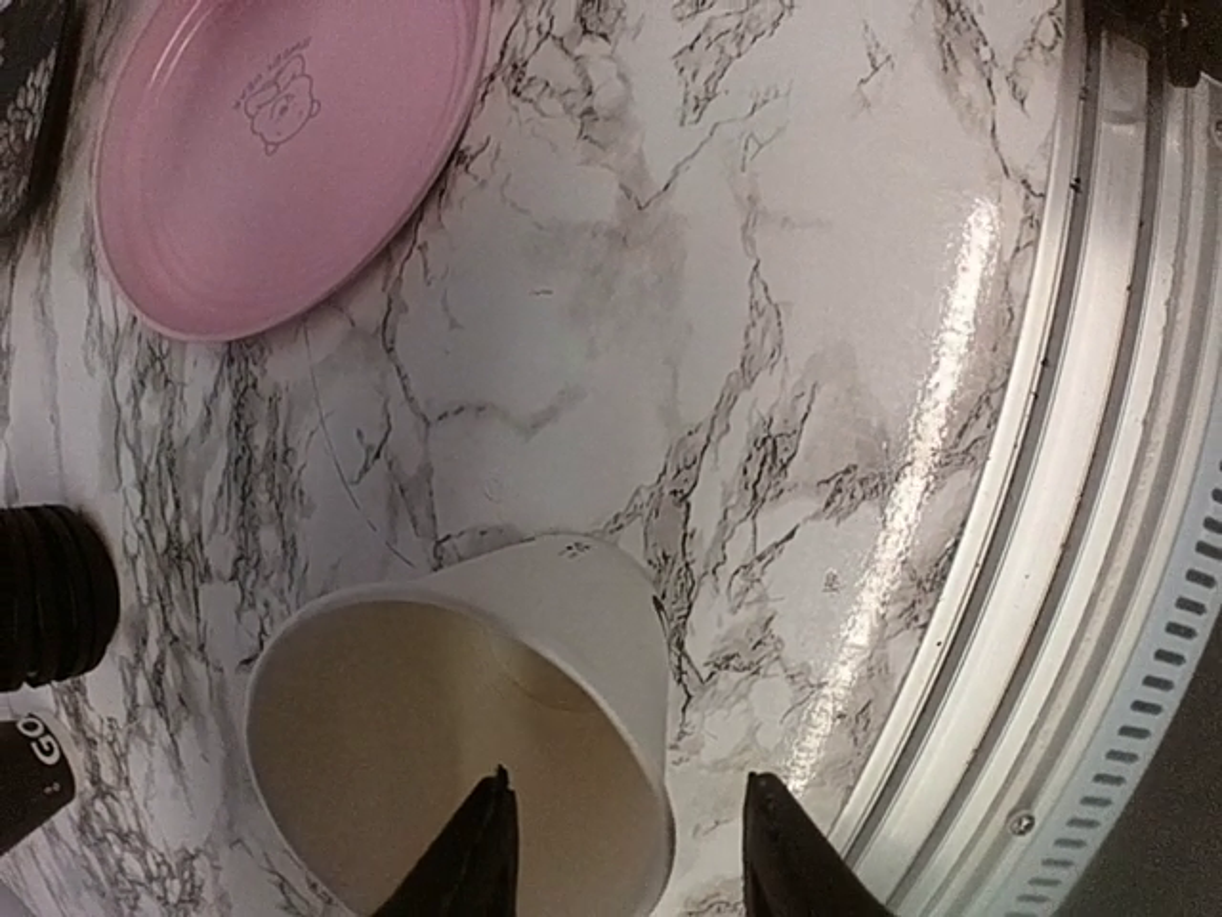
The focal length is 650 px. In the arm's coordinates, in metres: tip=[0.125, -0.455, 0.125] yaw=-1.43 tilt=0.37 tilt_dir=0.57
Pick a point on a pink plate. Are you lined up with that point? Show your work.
Pink plate: at (277, 132)
Where the gripper would land: (684, 603)
Error right in the picture ≈ -0.154 m
Error up in the picture ≈ 0.177 m
Picture right, in the arm's axes = (cos(yaw), sin(yaw)) = (cos(-1.43), sin(-1.43)) = (0.140, -0.990)
Picture up, in the arm's axes = (-sin(yaw), cos(yaw)) = (0.990, 0.140)
Move = error right × picture right + error up × picture up = -0.154 × (0.140, -0.990) + 0.177 × (0.990, 0.140) = (0.154, 0.177) m
Target = tip + move = (0.125, -0.455) + (0.154, 0.177) = (0.279, -0.278) m
Distance to move = √(0.154² + 0.177²) = 0.235 m
Lined up (within 0.02 m)? 0.235 ≥ 0.02, so no
